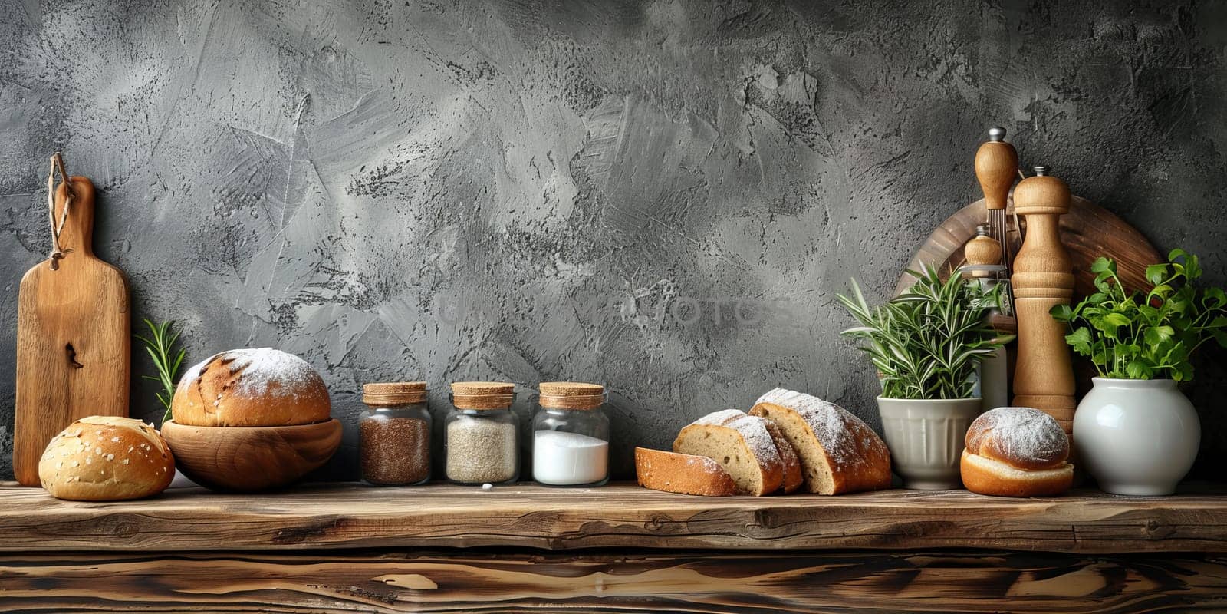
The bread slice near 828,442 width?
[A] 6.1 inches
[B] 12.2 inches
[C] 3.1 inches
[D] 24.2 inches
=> [C] 3.1 inches
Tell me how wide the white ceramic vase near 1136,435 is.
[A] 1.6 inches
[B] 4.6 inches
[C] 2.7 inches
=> [B] 4.6 inches
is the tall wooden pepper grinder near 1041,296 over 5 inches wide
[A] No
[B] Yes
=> [A] No
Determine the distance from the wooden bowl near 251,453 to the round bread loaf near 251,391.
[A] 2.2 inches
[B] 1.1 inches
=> [A] 2.2 inches
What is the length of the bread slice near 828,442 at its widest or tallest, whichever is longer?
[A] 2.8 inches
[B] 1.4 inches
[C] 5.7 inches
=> [C] 5.7 inches
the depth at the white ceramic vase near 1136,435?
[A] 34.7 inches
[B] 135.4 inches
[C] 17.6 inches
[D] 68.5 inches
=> [A] 34.7 inches
